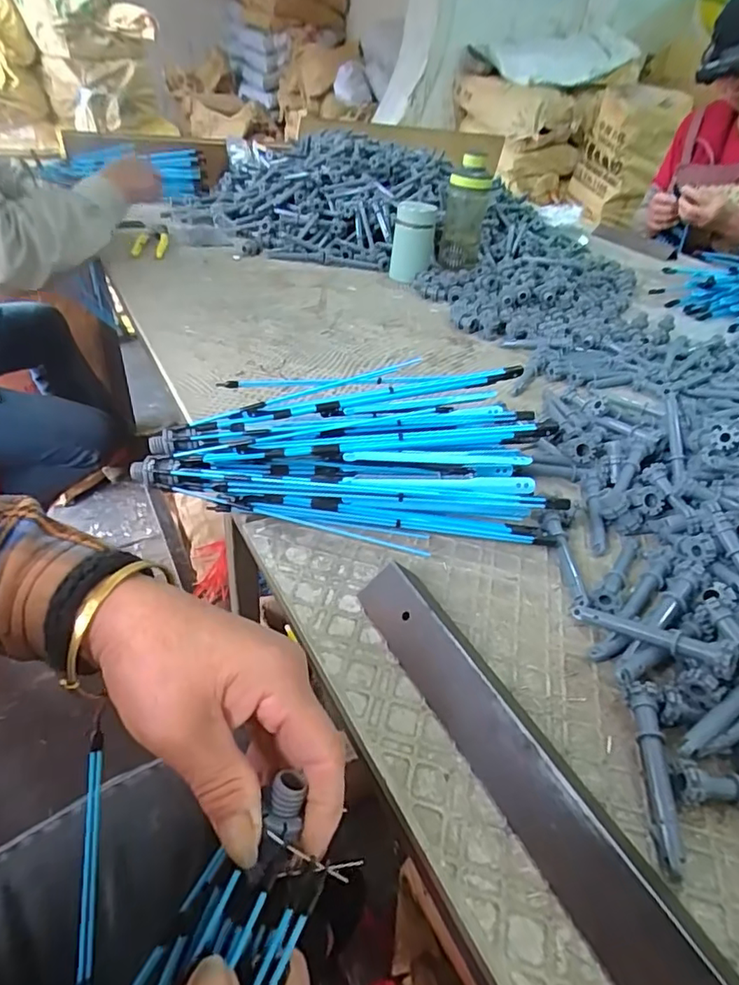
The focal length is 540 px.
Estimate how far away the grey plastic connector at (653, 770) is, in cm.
28.6
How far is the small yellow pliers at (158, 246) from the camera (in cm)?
91.6
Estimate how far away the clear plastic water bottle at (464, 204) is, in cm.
92.7
